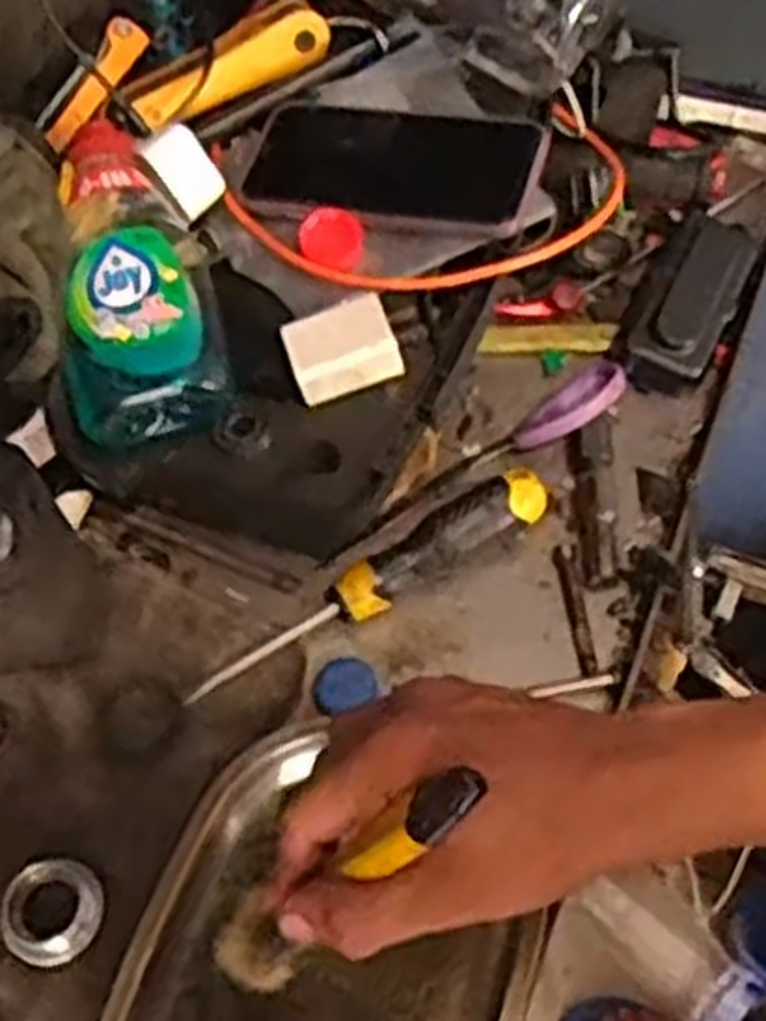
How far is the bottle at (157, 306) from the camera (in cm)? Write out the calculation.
Endpoints: (95, 121), (167, 443)
Physical size ~ 16.0 cm
Apparent size = sqrt((167 - 95)**2 + (443 - 121)**2) = 330 px
Focal length ~ 1260 px
Depth = focal length * physical size / apparent size = 1260 * 16.0 / 330 = 61.1 cm
